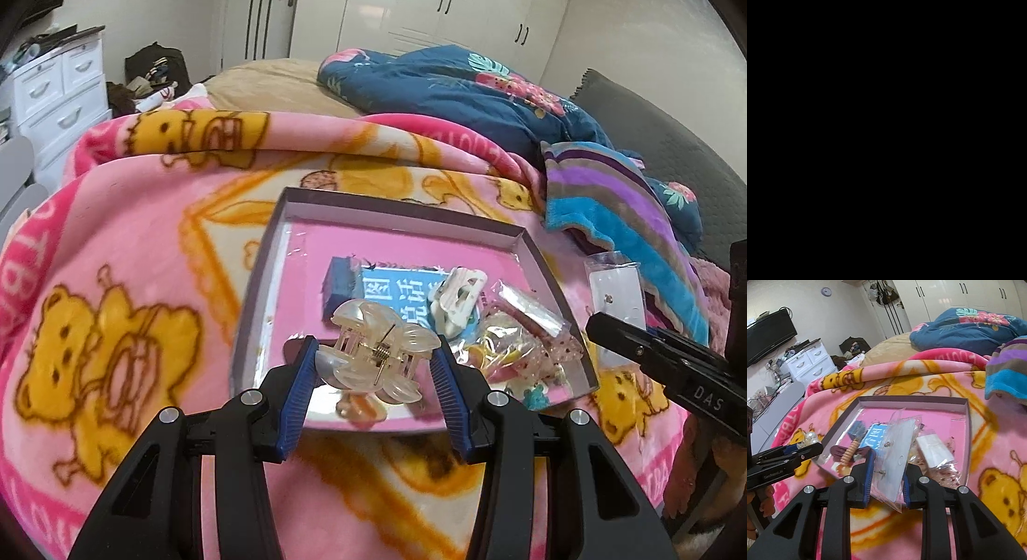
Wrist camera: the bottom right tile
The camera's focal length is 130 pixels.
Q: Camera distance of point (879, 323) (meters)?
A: 2.673
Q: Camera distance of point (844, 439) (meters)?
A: 0.328
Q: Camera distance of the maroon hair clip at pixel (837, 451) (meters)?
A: 0.283
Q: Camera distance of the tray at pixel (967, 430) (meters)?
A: 0.213
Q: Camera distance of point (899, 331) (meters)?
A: 2.685
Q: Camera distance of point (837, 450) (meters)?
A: 0.284
